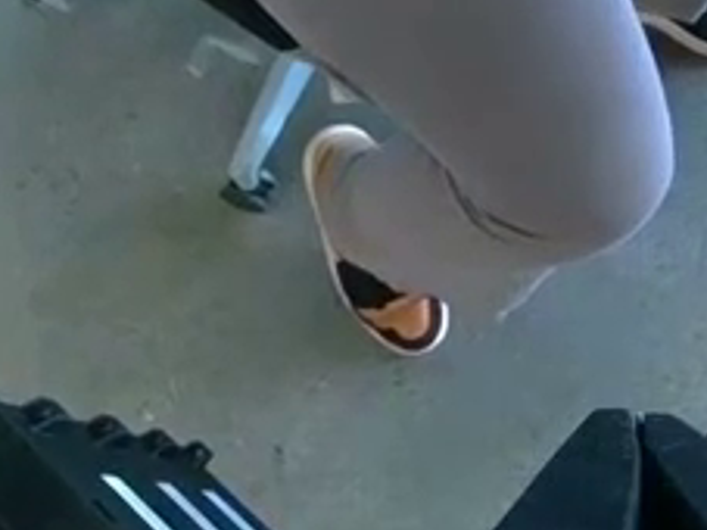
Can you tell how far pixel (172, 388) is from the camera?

Roughly 4.1 feet.

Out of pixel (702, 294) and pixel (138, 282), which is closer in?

Pixel (702, 294).

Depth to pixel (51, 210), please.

I'd say 4.5 feet.

